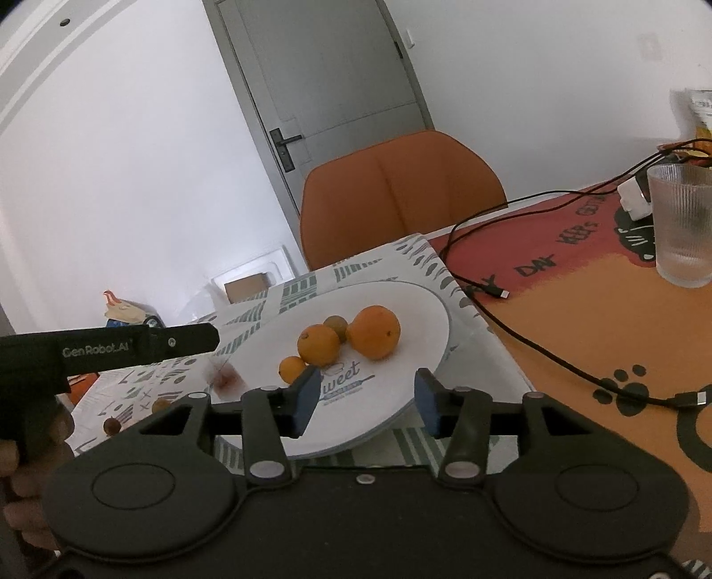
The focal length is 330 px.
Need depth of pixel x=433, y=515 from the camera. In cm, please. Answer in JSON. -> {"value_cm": 4.5}
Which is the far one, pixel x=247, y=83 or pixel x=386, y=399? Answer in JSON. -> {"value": "pixel x=247, y=83"}
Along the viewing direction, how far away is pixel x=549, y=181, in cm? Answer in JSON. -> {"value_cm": 84.0}
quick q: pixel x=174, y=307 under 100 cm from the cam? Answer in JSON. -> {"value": false}
